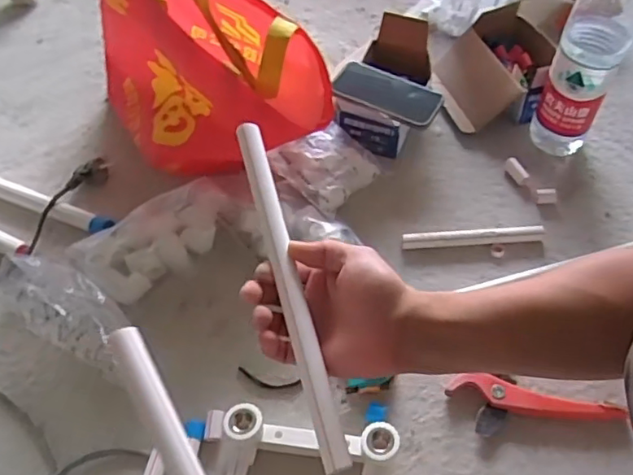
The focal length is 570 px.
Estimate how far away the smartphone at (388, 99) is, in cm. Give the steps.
Edges: (336, 76), (437, 114)
Actual span across the line of sight: about 15.9 cm
Span in the image = sqrt((437 - 336)^2 + (114 - 76)^2) = 108 px
Distance = focal length * actual span / span in the image = 570 * 15.9 / 108 = 83.9 cm
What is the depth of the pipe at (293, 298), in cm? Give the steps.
Edges: (247, 124), (340, 471)
Actual span across the line of sight: about 29.4 cm
Span in the image = sqrt((340 - 247)^2 + (471 - 124)^2) = 359 px
Distance = focal length * actual span / span in the image = 570 * 29.4 / 359 = 46.7 cm
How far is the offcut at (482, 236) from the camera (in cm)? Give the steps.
Edges: (401, 242), (545, 233)
Actual span across the line of sight: about 20.2 cm
Span in the image = sqrt((545 - 401)^2 + (242 - 233)^2) = 144 px
Distance = focal length * actual span / span in the image = 570 * 20.2 / 144 = 80.0 cm
